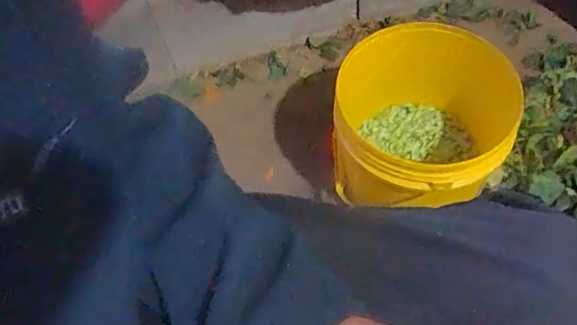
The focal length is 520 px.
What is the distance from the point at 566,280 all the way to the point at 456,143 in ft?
1.756

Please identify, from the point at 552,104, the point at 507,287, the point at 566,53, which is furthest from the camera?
the point at 566,53

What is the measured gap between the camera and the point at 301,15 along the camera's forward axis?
1.141 m

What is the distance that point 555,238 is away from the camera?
0.367 m

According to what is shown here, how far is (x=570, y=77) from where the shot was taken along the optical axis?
95.5 cm

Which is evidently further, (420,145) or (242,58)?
(242,58)

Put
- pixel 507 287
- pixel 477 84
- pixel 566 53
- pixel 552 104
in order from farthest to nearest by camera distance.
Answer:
pixel 566 53, pixel 552 104, pixel 477 84, pixel 507 287

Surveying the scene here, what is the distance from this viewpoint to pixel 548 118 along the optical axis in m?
0.931

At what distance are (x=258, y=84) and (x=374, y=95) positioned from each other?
0.317 m

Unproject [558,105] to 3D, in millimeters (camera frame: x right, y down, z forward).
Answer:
(519, -109, 950)

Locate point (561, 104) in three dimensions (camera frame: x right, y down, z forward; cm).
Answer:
(52.5, -11.2, 94.8)

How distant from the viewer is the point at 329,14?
44.92 inches

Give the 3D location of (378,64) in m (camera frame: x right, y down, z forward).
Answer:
(0.149, -0.163, 0.847)

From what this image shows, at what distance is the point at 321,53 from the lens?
1116mm

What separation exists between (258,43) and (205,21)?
11.6 cm

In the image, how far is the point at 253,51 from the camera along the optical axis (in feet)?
3.702

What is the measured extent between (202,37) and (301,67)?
0.219m

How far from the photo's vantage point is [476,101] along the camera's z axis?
83.1 cm

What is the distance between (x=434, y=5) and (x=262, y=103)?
455 millimetres

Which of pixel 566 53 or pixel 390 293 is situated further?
pixel 566 53

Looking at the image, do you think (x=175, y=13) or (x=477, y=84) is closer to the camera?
(x=477, y=84)

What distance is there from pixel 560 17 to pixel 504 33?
120mm

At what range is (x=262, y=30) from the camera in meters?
1.141
